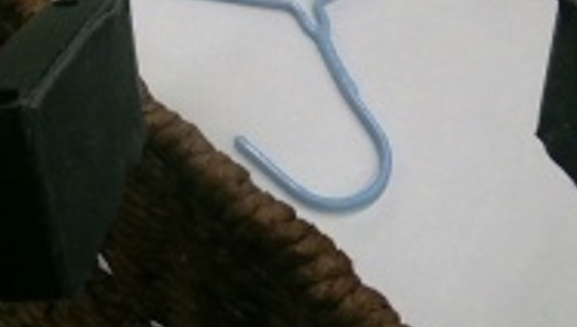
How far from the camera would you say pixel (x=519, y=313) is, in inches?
I'd say 9.8 inches.
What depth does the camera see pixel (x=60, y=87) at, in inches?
Its depth is about 3.2 inches.
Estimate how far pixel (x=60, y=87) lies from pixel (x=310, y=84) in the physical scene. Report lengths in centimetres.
Roughly 20.4 centimetres.
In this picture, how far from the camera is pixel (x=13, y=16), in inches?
Approximately 5.2 inches.
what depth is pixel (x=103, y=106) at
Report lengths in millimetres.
Somewhere near 95 millimetres.
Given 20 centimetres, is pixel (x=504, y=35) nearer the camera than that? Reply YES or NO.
NO
